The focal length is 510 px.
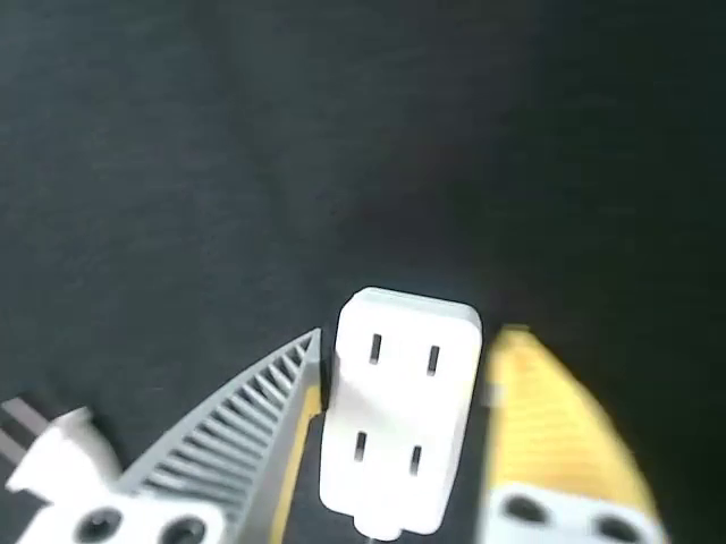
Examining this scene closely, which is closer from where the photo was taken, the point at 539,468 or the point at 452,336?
the point at 539,468

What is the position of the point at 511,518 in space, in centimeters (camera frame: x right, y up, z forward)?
(2.3, -3.6, 7.3)

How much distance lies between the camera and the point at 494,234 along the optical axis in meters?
0.141

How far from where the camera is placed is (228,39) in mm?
143

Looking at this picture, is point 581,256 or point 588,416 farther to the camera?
point 581,256

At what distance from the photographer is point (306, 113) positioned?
144 millimetres

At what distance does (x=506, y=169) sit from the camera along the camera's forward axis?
13.7cm

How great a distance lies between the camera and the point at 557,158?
13.3 centimetres

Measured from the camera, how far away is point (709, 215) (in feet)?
0.423

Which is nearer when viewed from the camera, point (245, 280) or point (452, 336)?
point (452, 336)

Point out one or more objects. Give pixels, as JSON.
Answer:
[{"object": "white outlet socket", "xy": [397, 421]}]

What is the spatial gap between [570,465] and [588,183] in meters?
0.077

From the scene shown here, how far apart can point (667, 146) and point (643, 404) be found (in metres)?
0.070

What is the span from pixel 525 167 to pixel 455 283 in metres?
0.037

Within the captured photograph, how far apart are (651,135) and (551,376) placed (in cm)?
6.7

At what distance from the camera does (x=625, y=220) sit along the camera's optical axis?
13.4 centimetres

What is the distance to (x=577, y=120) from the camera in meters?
0.130

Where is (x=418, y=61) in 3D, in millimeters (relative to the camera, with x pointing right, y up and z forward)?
(18, 53, 134)
